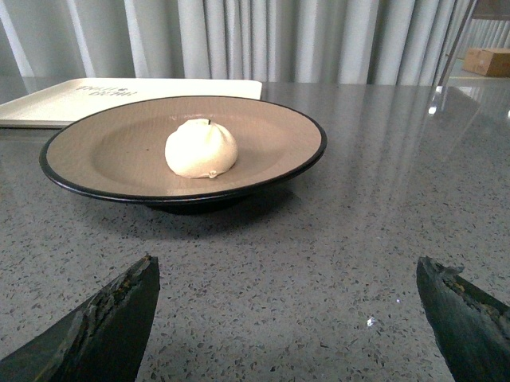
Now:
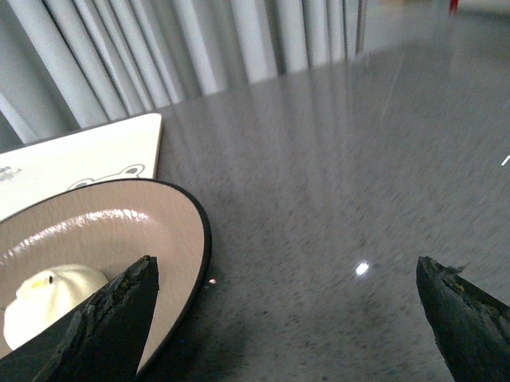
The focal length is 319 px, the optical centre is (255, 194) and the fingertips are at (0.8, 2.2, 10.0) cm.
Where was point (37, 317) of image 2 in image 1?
[198, 141]
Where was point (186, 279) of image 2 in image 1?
[304, 154]
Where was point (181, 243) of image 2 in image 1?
[297, 137]
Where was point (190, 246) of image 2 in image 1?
[306, 138]
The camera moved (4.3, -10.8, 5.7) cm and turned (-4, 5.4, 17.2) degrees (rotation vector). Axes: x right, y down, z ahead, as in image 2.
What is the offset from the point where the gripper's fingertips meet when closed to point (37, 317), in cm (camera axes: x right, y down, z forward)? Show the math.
Same point in image 1: (198, 141)
Lens distortion: small
Without the rotation = (198, 141) rotated by (4, -5.4, -17.2) degrees = (149, 141)
Disparity in y = 141 - 317 = -176 px
Pixels from centre = 141 - 194 = -53 px
Depth = (focal length · move down - pixels from centre · move ahead) / disparity = (319 · (-10.8) - (-53) · 5.7) / (-176) = (-3445.2 - (-302.1)) / (-176) = -3143.1 / (-176) = 17.9 cm
Right of the camera ≈ -12.4 cm
Down from the camera ≈ 7.0 cm
From the fingertips = (right, down, depth) - fingertips = (-12.4, 7.0, 17.9) - (0.8, 2.2, 10.0) = (-13.2, 4.8, 7.9) cm
Would closing now pinch that exact spot? no
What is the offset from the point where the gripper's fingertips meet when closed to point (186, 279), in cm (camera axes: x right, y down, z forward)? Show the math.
Same point in image 1: (304, 154)
Lens distortion: small
Without the rotation = (304, 154) rotated by (4, -5.4, -17.2) degrees = (257, 124)
Disparity in y = 124 - 279 = -155 px
Pixels from centre = 124 - 194 = -70 px
Depth = (focal length · move down - pixels from centre · move ahead) / disparity = (319 · (-10.8) - (-70) · 5.7) / (-155) = (-3445.2 - (-399)) / (-155) = -3046.2 / (-155) = 19.7 cm
Right of the camera = (x - centre x) · depth / focal length = (186 - 255) · 19.7 / 319 = -4.3 cm
Down from the camera = (y - centre y) · depth / focal length = (279 - 194) · 19.7 / 319 = 5.2 cm
From the fingertips = (right, down, depth) - fingertips = (-4.3, 5.2, 19.7) - (0.8, 2.2, 10.0) = (-5.1, 3.0, 9.7) cm
Would closing now pinch that exact spot? no
